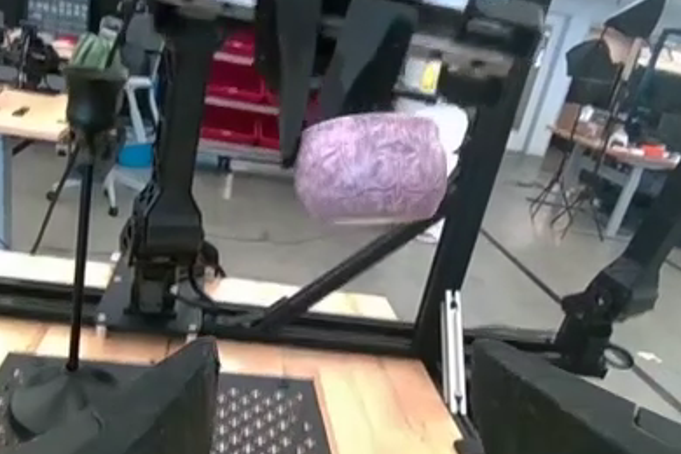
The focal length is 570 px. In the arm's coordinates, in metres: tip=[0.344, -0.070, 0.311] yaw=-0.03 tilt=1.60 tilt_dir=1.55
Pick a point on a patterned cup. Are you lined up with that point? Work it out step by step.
Patterned cup: pixel (376, 166)
Going straight down, the gripper lands: below the picture
Error right in the picture ≈ 0.014 m
Error up in the picture ≈ 0.114 m
Picture right, in the arm's axes = (cos(yaw), sin(yaw)) = (cos(-0.03), sin(-0.03)) = (1.000, -0.030)
Picture up, in the arm's axes = (-sin(yaw), cos(yaw)) = (0.030, 1.000)
Move = error right * picture right + error up * picture up = 0.014 * (1.000, -0.030) + 0.114 * (0.030, 1.000) = (0.017, 0.114) m
New position = tip + move = (0.344, -0.070) + (0.017, 0.114) = (0.361, 0.044) m
Length of the move = sqrt(0.017^2 + 0.114^2) = 0.115 m
Lined up (within 0.02 m)? 0.115 >= 0.02, so no
